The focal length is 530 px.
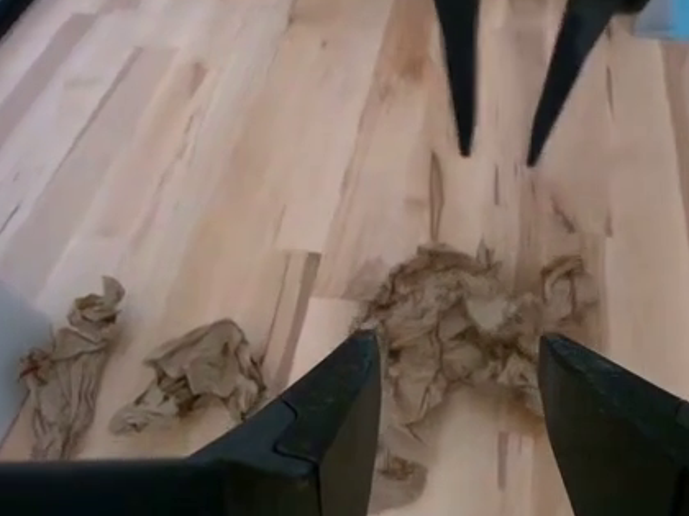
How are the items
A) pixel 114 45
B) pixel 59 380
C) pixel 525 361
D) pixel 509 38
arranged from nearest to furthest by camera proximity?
1. pixel 525 361
2. pixel 59 380
3. pixel 509 38
4. pixel 114 45

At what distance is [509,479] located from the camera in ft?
0.803

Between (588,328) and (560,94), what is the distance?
152mm

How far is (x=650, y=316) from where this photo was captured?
27.3 cm

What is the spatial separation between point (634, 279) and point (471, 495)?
0.153 metres

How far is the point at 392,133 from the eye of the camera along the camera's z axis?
0.384 m

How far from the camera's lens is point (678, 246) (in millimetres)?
293

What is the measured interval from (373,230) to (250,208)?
3.43 inches

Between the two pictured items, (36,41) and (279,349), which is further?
(36,41)

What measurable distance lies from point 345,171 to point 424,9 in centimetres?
19.3

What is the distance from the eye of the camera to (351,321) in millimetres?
307

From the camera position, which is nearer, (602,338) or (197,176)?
(602,338)

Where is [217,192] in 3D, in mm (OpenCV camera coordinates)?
(-86, -45, 382)

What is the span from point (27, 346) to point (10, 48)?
0.339 m

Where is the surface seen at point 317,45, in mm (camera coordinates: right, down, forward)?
(-21, -179, 455)

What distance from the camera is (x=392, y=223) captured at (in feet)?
1.117

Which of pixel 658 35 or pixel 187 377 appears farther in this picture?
pixel 658 35

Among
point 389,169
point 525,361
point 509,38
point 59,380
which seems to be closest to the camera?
point 525,361

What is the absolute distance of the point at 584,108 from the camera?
1.196 ft

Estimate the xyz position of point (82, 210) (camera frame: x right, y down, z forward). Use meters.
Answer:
(-0.179, -0.033, 0.395)

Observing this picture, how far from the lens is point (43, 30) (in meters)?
0.535

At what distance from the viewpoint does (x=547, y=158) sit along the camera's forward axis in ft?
1.137

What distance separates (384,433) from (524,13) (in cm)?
36.4
